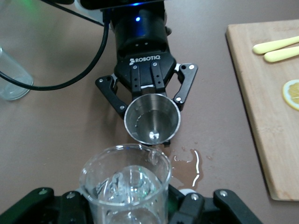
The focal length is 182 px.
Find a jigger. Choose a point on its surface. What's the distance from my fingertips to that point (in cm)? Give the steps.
Where the fingertips would meet: pixel (138, 178), depth: about 16.4 cm
Jigger: pixel (152, 119), depth: about 18.9 cm
Forward = object depth - fingertip depth = 18.9 - 16.4 = 2.5 cm
Right of the fingertips: about 1.3 cm
Down from the fingertips: about -5.3 cm
Distance = sqrt(forward^2 + right^2 + down^2) = sqrt(2.5^2 + 1.3^2 + (-5.3)^2) = 6.0 cm
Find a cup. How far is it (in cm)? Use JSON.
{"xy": [125, 184], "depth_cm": 13.0}
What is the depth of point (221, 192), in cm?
10.7
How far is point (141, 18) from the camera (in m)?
0.215
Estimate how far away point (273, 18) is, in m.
0.394
